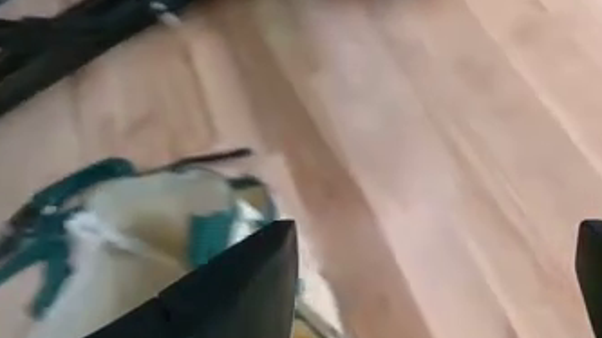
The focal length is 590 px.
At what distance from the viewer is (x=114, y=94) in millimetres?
571

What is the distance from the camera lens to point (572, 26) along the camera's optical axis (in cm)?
38.5

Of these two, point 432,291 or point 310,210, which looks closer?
point 432,291

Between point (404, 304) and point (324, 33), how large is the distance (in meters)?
0.24

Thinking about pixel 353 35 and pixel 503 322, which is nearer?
pixel 503 322

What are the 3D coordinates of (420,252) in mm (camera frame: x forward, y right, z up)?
(364, 76, -52)

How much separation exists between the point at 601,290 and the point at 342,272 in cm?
29.7

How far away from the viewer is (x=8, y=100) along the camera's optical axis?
2.056 feet

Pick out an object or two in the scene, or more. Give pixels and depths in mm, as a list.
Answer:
- gardening bag [147,266]: 303 mm

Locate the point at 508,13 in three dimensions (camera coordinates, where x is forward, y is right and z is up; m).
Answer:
(0.414, 0.155, 0.116)

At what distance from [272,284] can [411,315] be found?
0.28m

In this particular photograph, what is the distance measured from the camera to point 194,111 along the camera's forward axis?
1.688 feet

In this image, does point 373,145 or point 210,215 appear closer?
point 210,215

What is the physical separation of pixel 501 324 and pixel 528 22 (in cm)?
21.7

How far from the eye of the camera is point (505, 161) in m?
0.36

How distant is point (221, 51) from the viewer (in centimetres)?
53.5

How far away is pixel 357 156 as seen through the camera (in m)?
0.42

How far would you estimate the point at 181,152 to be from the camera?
498 millimetres
